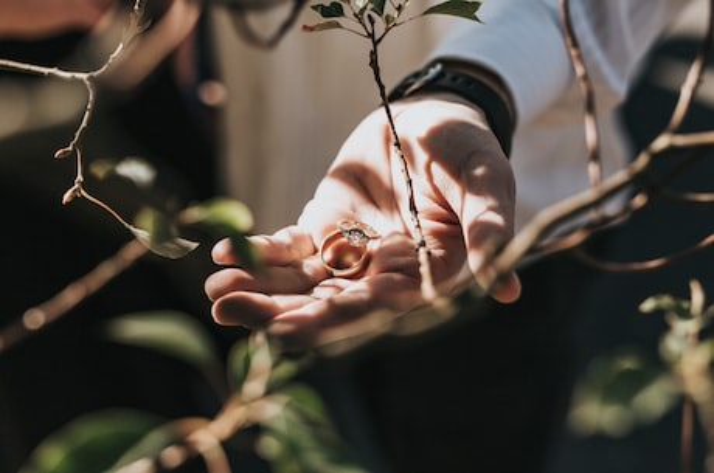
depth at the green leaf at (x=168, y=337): 72.3cm.
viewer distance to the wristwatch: 92.8cm.
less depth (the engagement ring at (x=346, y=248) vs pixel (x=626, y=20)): The engagement ring at (x=346, y=248).
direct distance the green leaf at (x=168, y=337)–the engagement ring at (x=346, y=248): 13.3cm.
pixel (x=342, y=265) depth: 81.9cm.
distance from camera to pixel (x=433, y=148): 84.0cm.
